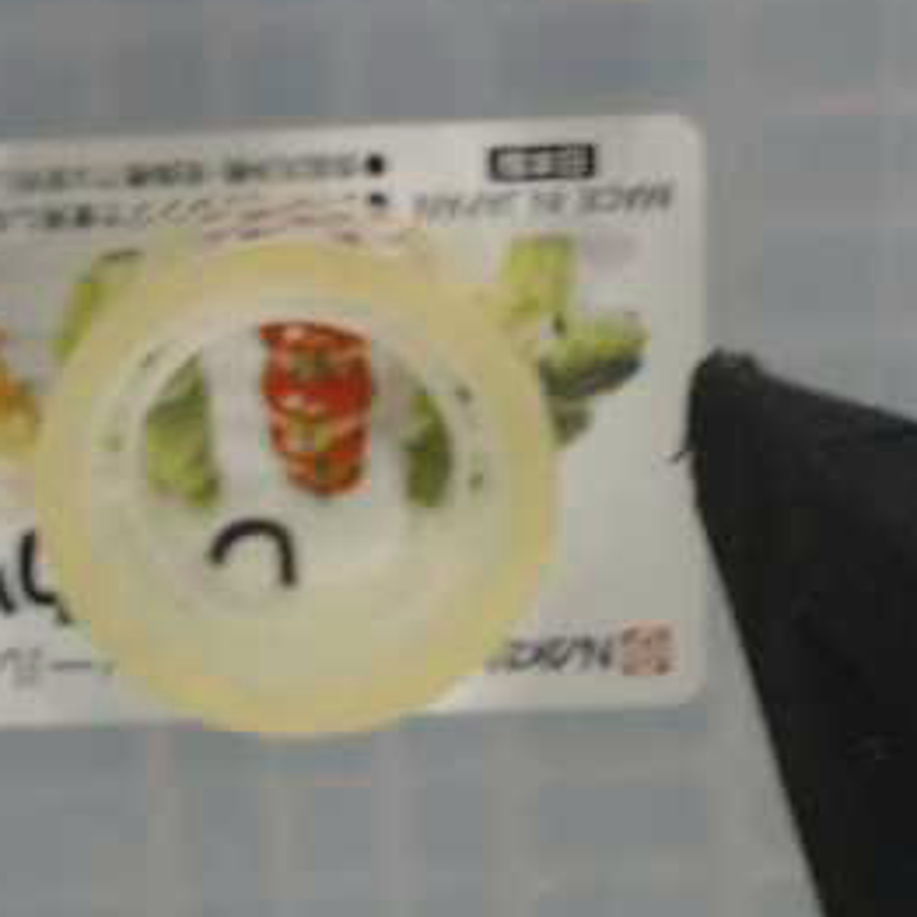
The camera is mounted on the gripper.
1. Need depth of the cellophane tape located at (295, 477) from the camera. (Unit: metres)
0.190 m
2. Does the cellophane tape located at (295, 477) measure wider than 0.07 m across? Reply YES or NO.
NO
